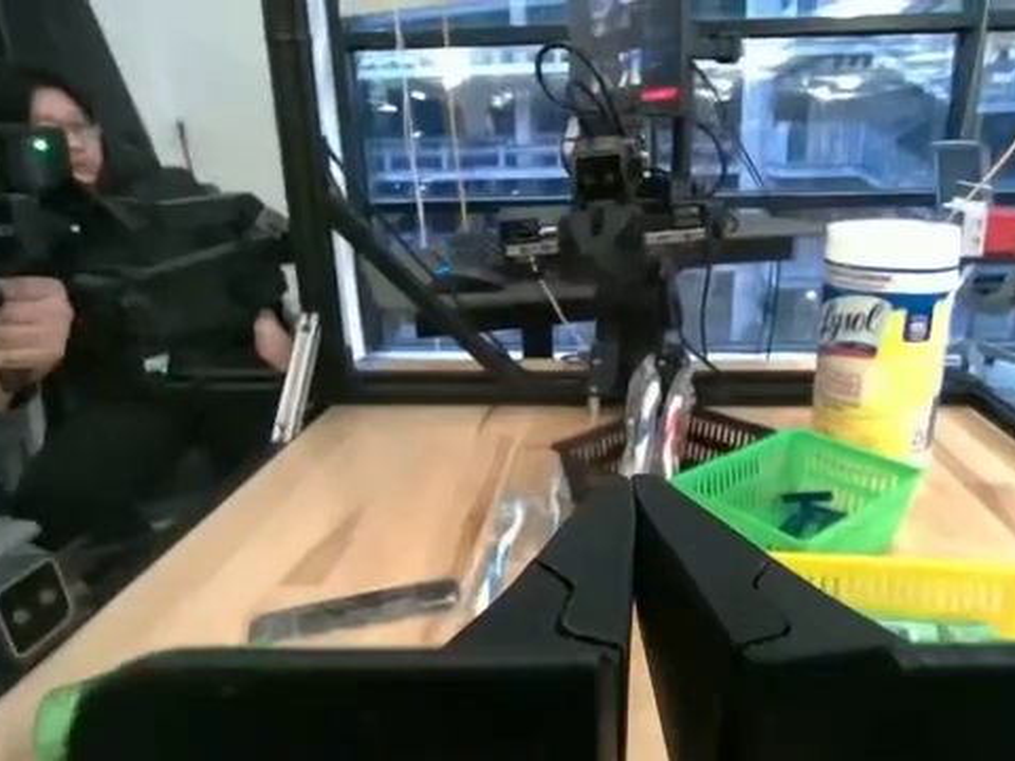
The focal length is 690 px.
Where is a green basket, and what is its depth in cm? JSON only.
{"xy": [798, 461], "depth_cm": 56.2}
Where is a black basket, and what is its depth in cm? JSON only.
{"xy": [591, 451], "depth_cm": 57.5}
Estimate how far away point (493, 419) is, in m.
0.77
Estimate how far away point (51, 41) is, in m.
2.41
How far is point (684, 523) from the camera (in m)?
0.09
